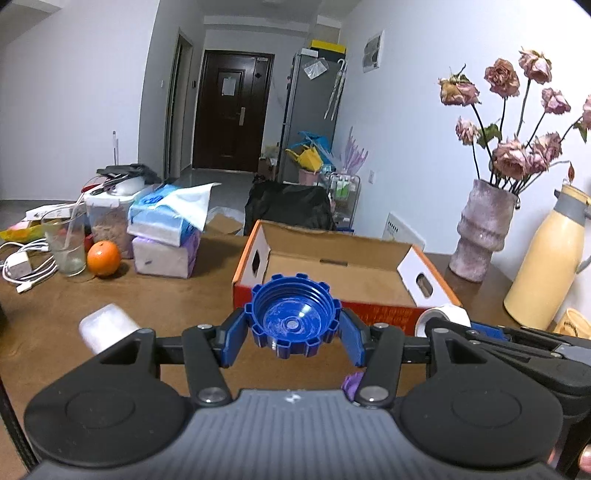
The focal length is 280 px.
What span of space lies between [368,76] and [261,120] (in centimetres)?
269.6

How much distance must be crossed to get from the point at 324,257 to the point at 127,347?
50.1 cm

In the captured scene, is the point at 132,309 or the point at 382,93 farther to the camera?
the point at 382,93

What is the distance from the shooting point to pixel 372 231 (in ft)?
6.001

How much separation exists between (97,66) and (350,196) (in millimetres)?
2726

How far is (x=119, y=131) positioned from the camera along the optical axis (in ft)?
6.856

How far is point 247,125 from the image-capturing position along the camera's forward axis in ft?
13.994

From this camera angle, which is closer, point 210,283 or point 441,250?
point 210,283

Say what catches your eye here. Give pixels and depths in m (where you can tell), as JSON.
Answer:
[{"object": "white cylinder", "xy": [105, 325], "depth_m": 0.259}, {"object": "box", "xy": [334, 284]}, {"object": "glass", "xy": [68, 243]}, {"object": "table", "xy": [166, 306], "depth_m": 0.372}, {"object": "blue cap", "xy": [294, 316], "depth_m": 0.153}, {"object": "cream flask", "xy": [546, 258]}]

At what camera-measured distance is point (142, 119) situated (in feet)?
7.129

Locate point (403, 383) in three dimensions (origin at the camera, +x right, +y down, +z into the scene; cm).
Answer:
(14.0, 17.5, 30.5)

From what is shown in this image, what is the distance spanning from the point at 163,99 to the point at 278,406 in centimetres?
344.1

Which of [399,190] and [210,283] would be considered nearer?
[210,283]

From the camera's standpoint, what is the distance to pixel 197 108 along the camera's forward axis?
3987 millimetres

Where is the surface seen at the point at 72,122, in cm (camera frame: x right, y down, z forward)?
(-223.3, -125.6, 189.1)

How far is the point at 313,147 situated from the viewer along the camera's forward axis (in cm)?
259.1

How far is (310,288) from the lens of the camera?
0.522ft

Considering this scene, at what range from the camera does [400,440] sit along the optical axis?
0.043 m
